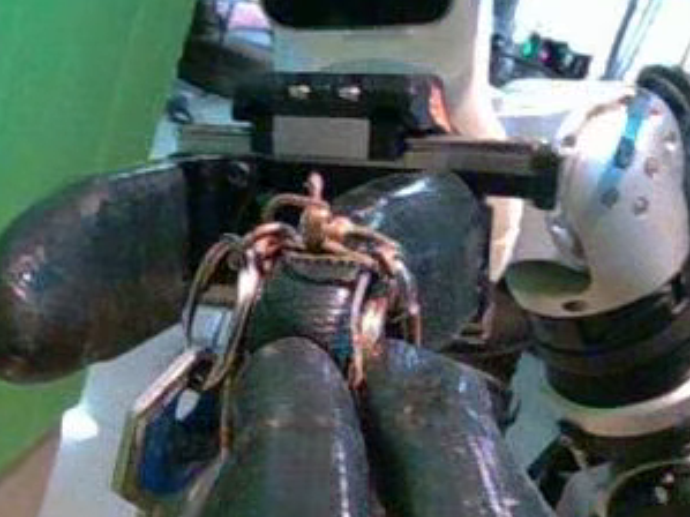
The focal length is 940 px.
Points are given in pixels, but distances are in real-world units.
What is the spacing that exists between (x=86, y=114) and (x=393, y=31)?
1.087ft

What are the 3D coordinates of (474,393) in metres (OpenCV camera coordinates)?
(0.012, 0.013, 0.091)

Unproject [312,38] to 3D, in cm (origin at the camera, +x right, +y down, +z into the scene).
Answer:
(-0.7, -4.6, 20.2)

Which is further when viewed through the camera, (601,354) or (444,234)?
(601,354)

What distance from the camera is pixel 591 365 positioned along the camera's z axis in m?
0.33

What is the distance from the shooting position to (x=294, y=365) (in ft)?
0.29

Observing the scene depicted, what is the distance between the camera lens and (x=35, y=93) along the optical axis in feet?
1.42

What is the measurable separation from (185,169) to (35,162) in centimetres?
29.8

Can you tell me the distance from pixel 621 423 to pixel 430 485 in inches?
11.25

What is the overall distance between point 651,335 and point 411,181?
0.566ft

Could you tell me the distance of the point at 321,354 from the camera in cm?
9.5

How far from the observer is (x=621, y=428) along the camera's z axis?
34.1 centimetres

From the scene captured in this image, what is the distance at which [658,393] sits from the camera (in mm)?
333

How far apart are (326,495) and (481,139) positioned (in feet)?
0.45

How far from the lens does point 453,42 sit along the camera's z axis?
195 mm

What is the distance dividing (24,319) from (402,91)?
0.10m

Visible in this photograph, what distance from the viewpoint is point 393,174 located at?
0.19 metres

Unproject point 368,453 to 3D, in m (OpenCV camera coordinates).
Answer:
(0.002, 0.017, 0.083)

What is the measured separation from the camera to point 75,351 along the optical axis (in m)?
0.13
